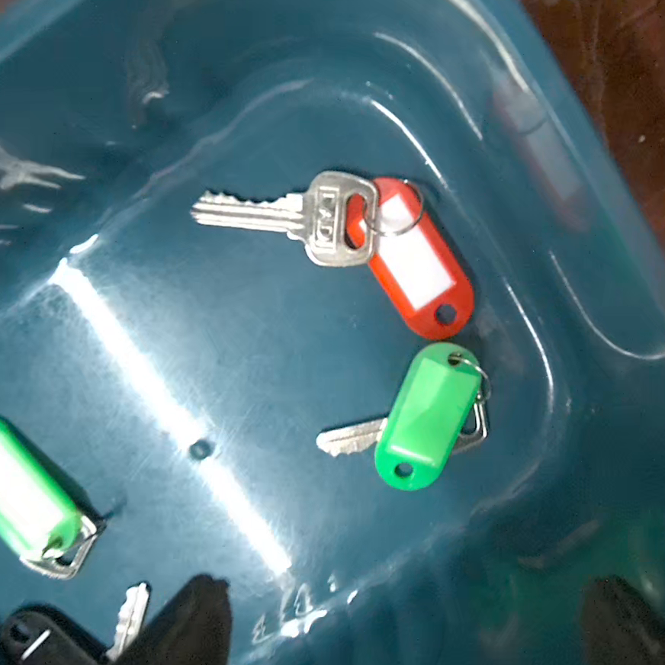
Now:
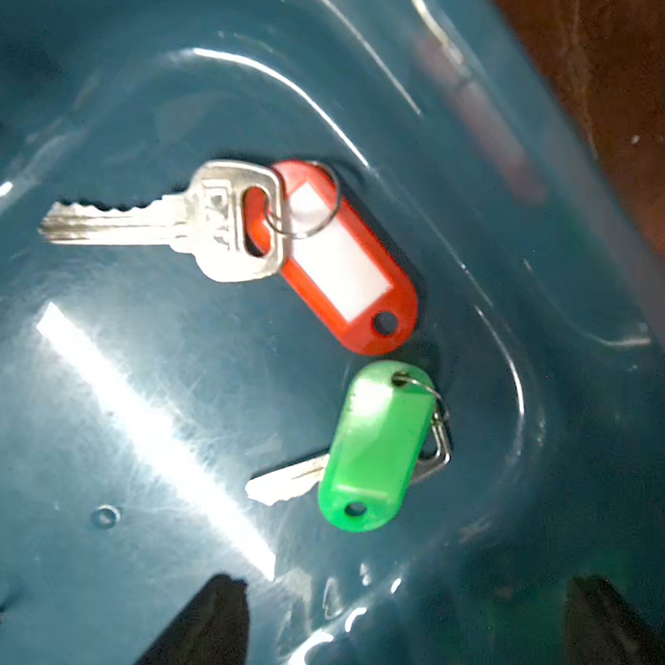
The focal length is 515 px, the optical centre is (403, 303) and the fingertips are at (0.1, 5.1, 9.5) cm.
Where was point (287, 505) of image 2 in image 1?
[347, 458]
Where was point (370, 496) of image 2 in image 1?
[417, 459]
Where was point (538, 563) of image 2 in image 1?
[558, 538]
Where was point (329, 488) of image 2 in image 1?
[384, 448]
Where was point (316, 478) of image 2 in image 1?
[375, 438]
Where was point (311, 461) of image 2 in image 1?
[372, 423]
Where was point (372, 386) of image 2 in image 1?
[430, 363]
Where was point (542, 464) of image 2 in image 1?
[564, 448]
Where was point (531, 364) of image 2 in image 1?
[562, 361]
